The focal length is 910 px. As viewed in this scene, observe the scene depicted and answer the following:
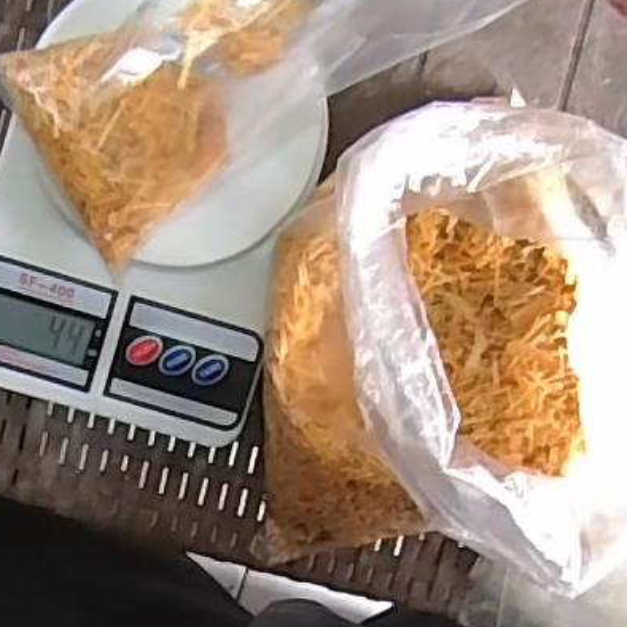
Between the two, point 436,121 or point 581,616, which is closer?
point 436,121

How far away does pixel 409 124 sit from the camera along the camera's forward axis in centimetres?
29.9

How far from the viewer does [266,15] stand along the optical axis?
0.32 meters

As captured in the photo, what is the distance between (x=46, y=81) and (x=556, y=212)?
0.20 metres

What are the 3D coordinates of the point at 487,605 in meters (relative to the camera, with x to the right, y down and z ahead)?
(0.078, 0.131, 0.417)

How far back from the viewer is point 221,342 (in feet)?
1.25

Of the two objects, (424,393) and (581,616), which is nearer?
(424,393)

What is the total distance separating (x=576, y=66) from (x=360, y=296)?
0.20 meters

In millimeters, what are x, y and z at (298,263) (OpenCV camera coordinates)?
(-6, -19, 358)

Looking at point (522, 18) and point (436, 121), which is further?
point (522, 18)

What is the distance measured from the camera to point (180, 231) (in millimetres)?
367

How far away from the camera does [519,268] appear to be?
394 millimetres

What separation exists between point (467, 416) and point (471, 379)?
16 millimetres

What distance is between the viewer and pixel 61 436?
392 mm

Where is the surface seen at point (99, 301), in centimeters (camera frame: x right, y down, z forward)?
(-8.9, -0.5, 37.4)

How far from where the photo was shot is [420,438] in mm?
288

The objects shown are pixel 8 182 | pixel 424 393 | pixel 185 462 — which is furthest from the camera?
pixel 185 462

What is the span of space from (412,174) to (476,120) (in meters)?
0.03

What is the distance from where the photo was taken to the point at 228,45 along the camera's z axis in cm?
31.3

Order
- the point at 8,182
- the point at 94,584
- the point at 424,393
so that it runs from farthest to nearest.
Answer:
the point at 94,584
the point at 8,182
the point at 424,393

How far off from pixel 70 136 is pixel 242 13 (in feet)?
0.25

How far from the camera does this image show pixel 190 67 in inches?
12.22

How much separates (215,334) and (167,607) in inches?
6.69
